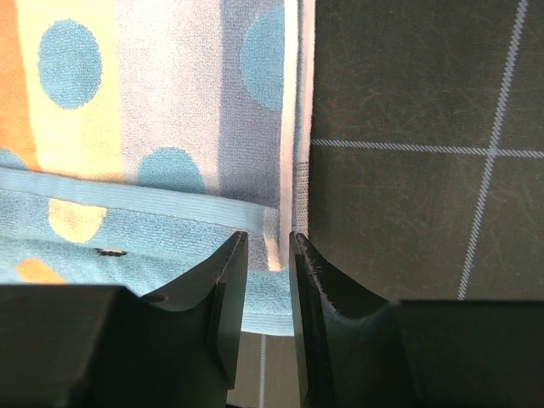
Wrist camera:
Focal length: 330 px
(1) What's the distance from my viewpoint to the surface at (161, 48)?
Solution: About 6.5 inches
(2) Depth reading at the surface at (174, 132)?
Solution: About 6.9 inches
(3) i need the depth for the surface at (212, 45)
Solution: About 6.3 inches
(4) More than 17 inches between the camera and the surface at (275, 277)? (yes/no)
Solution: No
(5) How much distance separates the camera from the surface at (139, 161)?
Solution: About 7.2 inches
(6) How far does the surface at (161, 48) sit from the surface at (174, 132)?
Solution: About 1.6 inches
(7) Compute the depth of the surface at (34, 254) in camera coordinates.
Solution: About 8.7 inches
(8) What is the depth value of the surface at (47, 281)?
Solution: About 8.9 inches
